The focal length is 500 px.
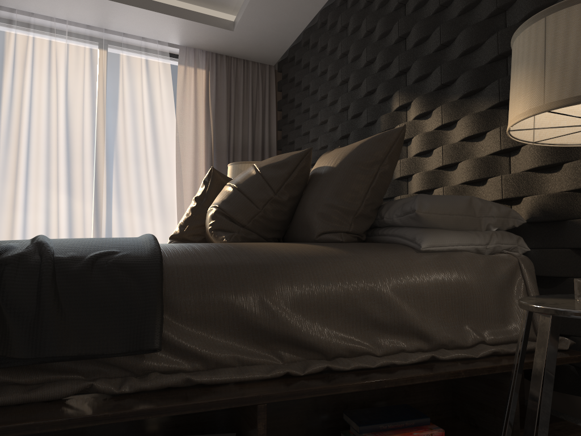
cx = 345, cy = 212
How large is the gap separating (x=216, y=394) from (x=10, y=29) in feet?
13.4

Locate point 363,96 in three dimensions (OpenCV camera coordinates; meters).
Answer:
(0.12, -0.76, 3.26)

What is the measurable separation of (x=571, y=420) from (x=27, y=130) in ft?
13.9

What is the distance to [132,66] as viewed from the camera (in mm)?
4412

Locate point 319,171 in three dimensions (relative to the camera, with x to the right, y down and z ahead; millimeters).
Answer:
(-109, -171, 2070)

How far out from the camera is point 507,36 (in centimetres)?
202

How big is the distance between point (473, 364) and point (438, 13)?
70.8 inches

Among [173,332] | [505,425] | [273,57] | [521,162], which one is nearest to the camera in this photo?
[173,332]

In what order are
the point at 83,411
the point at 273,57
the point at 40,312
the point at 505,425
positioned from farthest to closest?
the point at 273,57 → the point at 505,425 → the point at 40,312 → the point at 83,411

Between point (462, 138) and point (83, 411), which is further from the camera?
point (462, 138)

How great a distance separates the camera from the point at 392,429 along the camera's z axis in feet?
4.61

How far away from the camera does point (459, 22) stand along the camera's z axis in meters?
2.34

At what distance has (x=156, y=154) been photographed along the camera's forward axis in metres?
4.49

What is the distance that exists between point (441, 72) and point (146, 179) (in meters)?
3.00

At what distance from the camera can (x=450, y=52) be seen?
7.98 feet

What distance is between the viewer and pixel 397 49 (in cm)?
289

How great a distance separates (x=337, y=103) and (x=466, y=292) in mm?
2347

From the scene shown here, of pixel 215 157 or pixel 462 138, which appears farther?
pixel 215 157

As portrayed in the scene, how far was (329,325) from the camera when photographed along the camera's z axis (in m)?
1.42

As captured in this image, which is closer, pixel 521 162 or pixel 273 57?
pixel 521 162

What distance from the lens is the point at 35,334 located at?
109cm

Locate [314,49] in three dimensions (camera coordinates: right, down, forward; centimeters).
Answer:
(-26, -137, 417)

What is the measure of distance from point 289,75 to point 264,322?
3.70 meters
